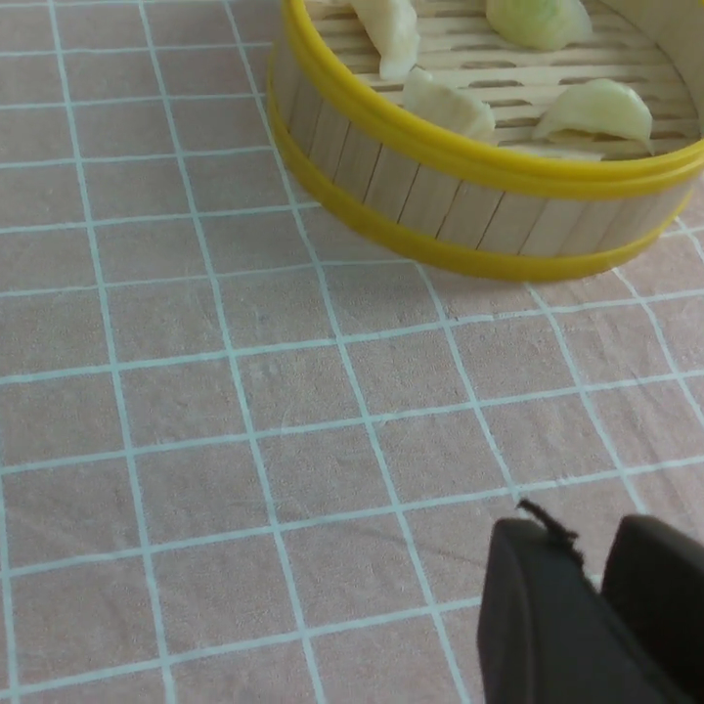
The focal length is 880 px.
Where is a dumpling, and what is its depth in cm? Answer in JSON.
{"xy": [595, 104], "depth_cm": 43.0}
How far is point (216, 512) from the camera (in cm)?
33.3
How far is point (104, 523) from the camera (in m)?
0.324
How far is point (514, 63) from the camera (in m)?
0.466
